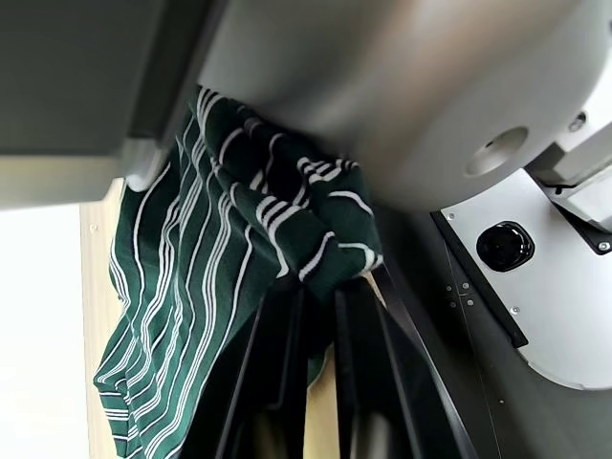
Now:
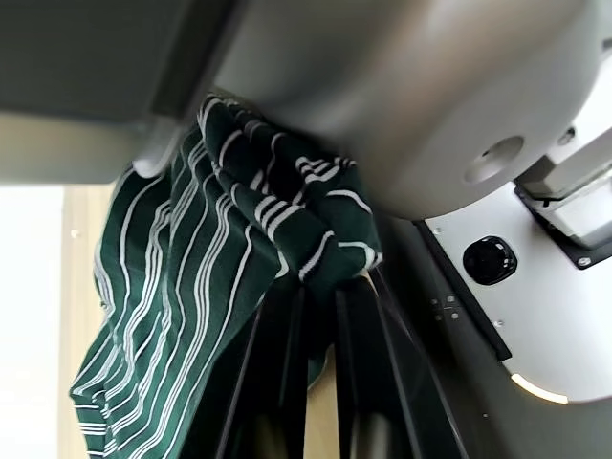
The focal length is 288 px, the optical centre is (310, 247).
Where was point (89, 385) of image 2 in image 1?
[111, 374]
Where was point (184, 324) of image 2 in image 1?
[194, 319]
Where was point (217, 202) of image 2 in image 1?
[219, 201]
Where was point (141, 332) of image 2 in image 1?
[156, 325]
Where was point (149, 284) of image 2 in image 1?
[163, 279]
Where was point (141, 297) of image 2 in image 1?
[155, 292]
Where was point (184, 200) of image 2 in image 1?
[190, 198]
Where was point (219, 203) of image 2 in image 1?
[221, 202]
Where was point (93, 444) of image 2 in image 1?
[117, 428]
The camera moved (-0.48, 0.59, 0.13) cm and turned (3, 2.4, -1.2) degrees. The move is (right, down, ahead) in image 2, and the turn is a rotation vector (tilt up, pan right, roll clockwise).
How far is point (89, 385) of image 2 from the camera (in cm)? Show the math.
In image 1: (111, 374)
Lens distortion: small
Without the rotation = (111, 374) rotated by (-3, -2.4, 1.2) degrees = (84, 392)
Parallax in y = 392 − 385 = 7 px, too small to triangulate
Depth by eye ≈ 23.7 cm
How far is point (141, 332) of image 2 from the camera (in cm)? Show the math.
In image 1: (156, 325)
Lens distortion: small
Without the rotation = (156, 325) rotated by (-3, -2.4, 1.2) degrees = (136, 340)
Parallax in y = 340 − 332 = 8 px, too small to triangulate
Depth by eye ≈ 19.1 cm
